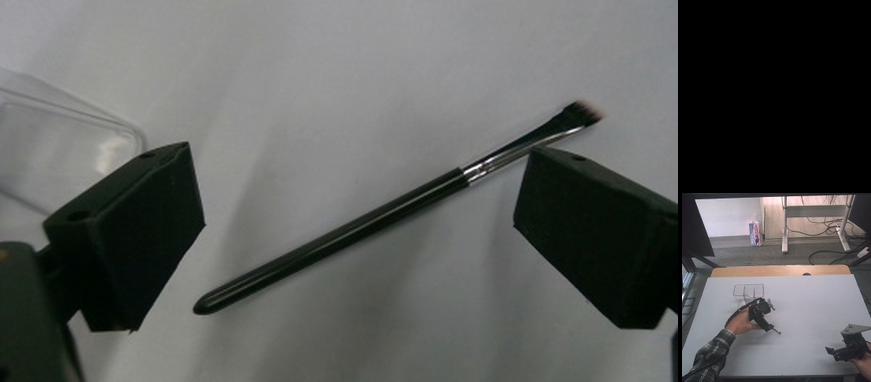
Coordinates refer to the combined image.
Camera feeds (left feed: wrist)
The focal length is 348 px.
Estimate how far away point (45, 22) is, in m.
0.13
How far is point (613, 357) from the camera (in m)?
0.12
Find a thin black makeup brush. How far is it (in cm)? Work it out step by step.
Location: (384, 215)
Opposite edges: (194, 307), (593, 108)
Size in the image = sqrt((593 - 194)^2 + (307 - 108)^2) = 446 px
Real size ≈ 15.9 cm
Distance from the camera = focal length * real size / size in the image = 348 * 15.9 / 446 = 12.4 cm
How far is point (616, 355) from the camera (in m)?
0.12
